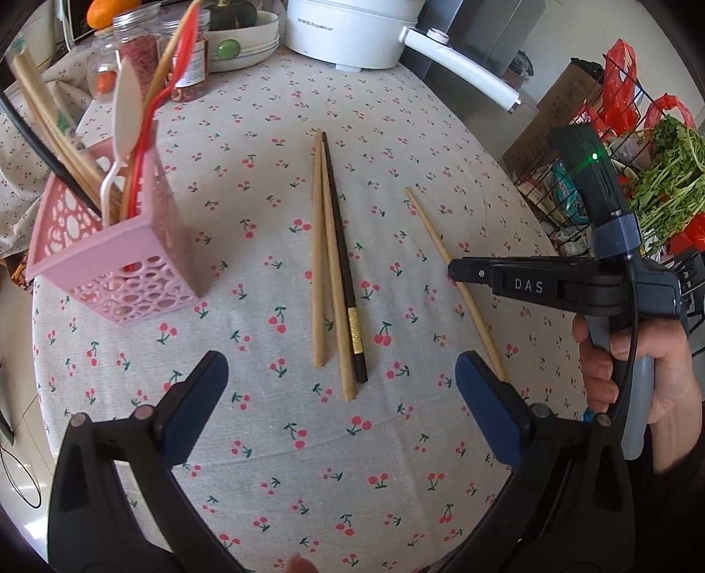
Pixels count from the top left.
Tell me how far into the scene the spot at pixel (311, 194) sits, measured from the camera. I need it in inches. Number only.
9.0
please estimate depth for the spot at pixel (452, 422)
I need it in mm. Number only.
171
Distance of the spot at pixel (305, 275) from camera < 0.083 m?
No.
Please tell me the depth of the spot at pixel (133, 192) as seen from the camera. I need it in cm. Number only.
10.1
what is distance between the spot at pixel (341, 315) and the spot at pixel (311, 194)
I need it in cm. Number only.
11.1
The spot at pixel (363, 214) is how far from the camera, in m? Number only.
0.231
